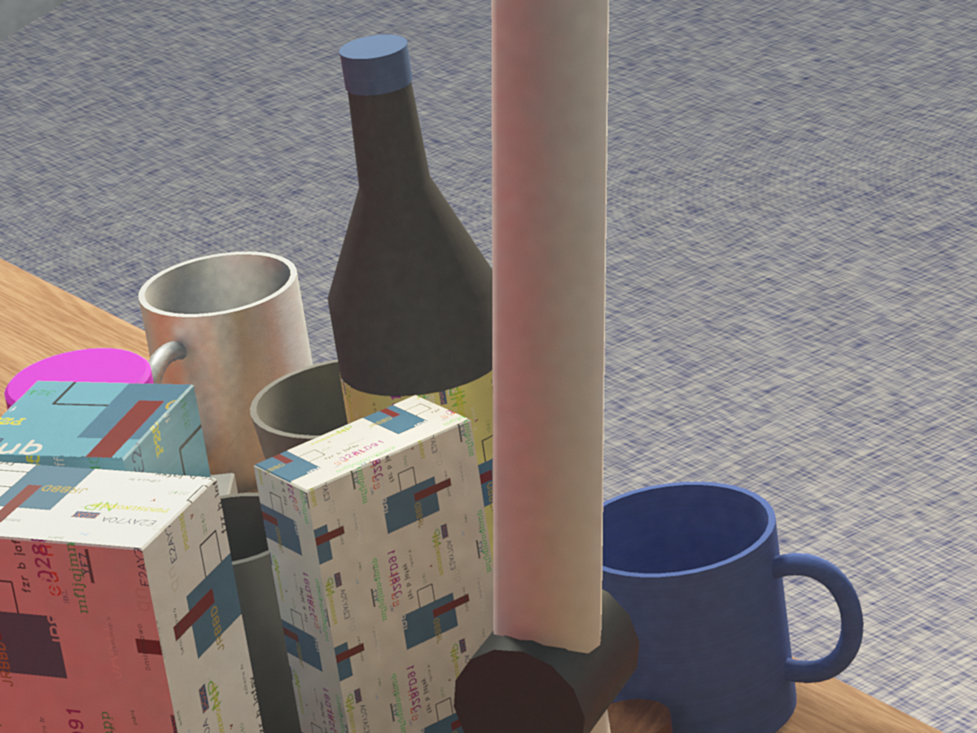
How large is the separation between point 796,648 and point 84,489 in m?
2.083

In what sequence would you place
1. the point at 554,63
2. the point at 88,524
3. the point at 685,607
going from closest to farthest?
1. the point at 554,63
2. the point at 88,524
3. the point at 685,607

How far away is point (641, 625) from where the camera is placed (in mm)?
1622

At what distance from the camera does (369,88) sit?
1636mm

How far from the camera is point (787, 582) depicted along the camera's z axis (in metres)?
3.614

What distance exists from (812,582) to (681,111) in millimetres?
1332

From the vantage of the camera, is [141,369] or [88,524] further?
[141,369]

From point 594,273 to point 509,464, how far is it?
8.5 cm

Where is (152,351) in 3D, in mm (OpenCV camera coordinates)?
(-174, -8, 1951)

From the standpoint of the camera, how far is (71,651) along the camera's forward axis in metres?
1.451

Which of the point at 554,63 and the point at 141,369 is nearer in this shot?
the point at 554,63

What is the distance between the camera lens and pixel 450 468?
1.613 m

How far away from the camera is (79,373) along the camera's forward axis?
1.777 metres

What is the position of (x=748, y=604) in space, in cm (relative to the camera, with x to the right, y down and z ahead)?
(11.2, 10.3, 162.5)

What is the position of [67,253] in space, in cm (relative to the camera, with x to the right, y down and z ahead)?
(-52.1, -14.0, 466.6)

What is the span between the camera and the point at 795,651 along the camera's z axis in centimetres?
348.8

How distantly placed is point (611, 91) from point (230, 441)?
3.025 m

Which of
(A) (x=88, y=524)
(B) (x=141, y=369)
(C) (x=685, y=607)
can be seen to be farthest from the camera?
(B) (x=141, y=369)

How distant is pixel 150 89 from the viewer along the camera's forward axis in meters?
5.192

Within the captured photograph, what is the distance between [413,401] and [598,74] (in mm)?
319

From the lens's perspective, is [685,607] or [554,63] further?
[685,607]

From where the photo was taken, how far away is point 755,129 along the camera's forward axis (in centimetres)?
473.1

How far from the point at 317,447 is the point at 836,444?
2.311m
